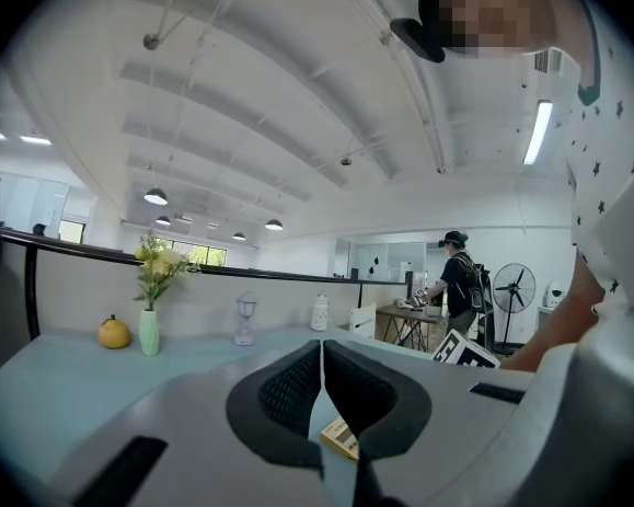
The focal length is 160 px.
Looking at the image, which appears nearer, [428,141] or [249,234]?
[428,141]

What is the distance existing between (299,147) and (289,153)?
309 mm

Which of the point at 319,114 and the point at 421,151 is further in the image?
the point at 421,151

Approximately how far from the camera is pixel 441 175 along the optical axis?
2935 mm

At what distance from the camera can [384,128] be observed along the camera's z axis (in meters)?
2.46

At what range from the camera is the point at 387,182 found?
12.497ft

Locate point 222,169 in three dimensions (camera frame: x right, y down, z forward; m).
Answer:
(-2.475, -2.242, 3.794)

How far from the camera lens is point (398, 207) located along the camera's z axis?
11.912 ft

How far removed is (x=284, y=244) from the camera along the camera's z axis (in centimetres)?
558.3

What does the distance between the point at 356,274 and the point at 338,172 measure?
106.07 inches

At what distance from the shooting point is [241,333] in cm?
53.1

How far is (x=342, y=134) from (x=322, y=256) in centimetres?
322.6

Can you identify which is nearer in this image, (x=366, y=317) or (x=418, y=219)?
(x=366, y=317)

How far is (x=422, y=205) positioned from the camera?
325.0 cm

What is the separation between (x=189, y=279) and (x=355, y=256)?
5.33m

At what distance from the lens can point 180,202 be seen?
174.12 inches

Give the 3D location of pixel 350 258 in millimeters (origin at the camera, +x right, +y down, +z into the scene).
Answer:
(1136, 180, 5472)
